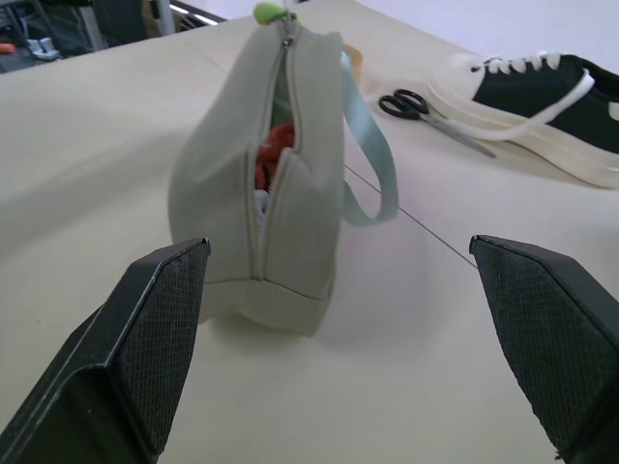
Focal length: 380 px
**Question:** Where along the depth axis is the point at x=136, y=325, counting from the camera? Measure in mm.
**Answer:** 62 mm.

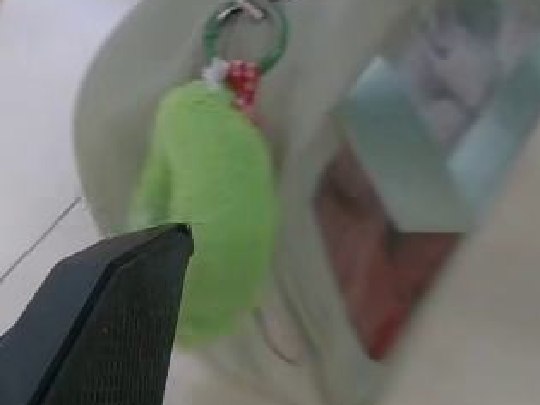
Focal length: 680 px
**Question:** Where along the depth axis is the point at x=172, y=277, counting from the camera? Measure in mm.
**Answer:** 95 mm.

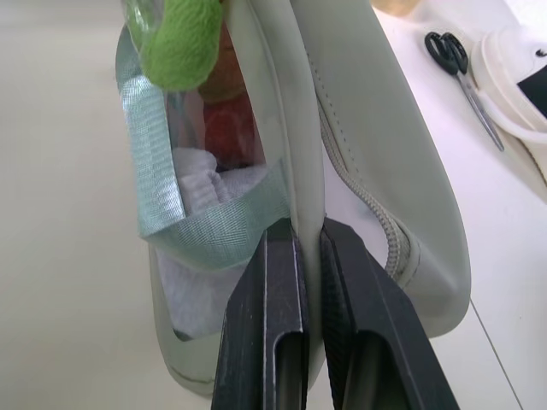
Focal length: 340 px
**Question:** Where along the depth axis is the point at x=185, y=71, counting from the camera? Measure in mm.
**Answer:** 112 mm.

